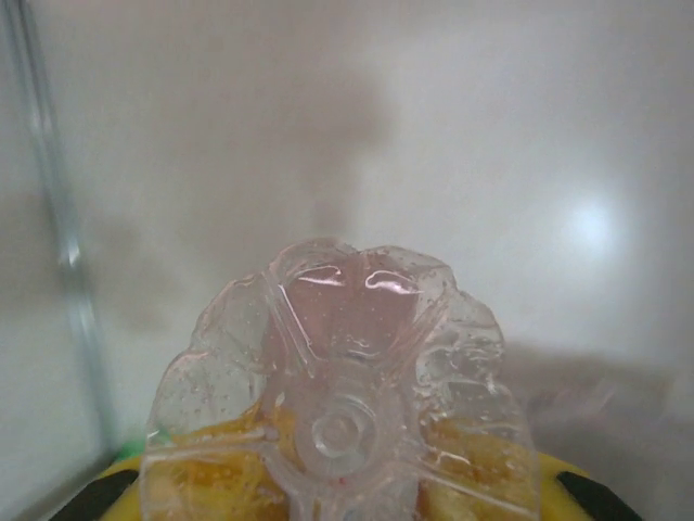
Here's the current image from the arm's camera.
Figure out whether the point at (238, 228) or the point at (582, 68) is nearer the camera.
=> Going with the point at (582, 68).
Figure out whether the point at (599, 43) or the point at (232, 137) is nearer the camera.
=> Going with the point at (599, 43).
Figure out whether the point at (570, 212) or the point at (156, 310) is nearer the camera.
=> Going with the point at (570, 212).
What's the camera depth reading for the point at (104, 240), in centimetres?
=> That's 81.6cm.
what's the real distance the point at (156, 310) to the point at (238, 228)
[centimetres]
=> Close to 26.5cm.
